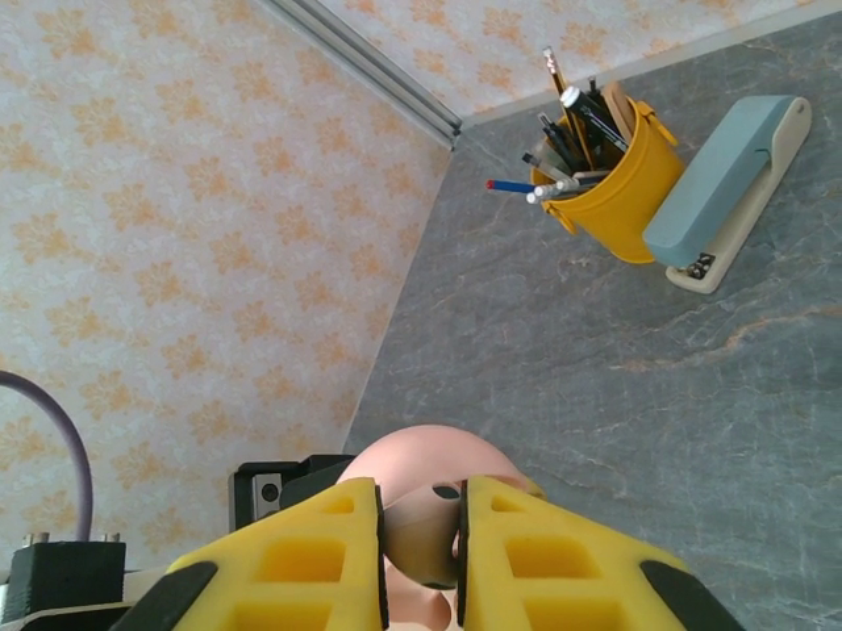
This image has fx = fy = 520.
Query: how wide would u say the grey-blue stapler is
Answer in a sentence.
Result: The grey-blue stapler measures 64 mm across.
